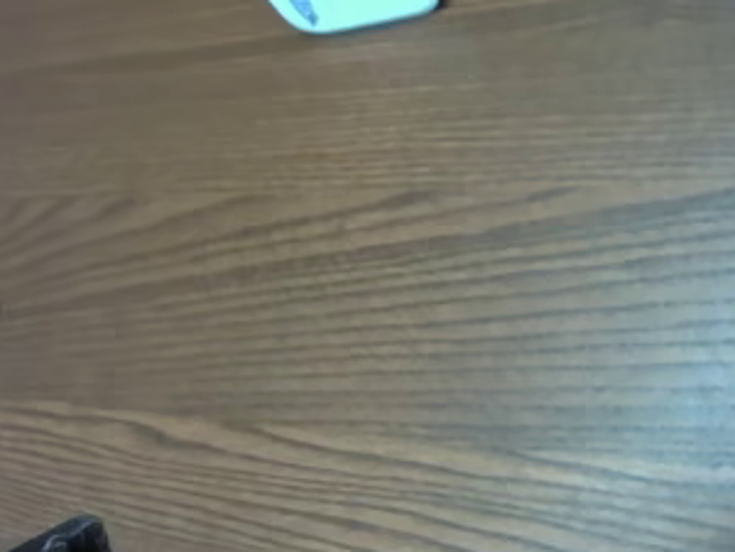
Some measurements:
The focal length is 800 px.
* **camera depth of the spot at (611, 11):** 37cm
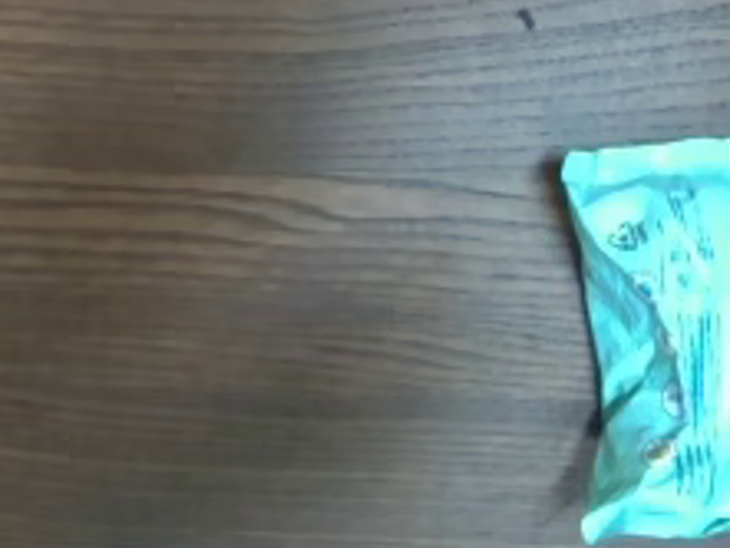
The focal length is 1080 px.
* **camera depth of the spot at (213, 292):** 36cm
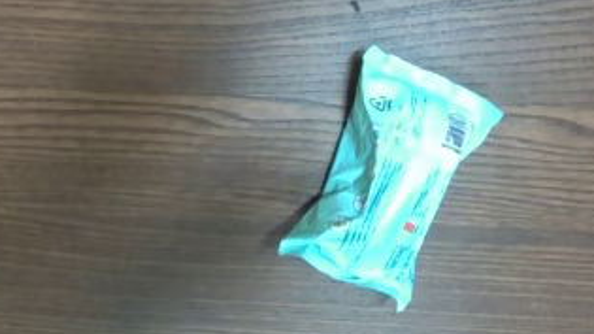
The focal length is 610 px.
* **camera depth of the spot at (238, 4):** 34cm
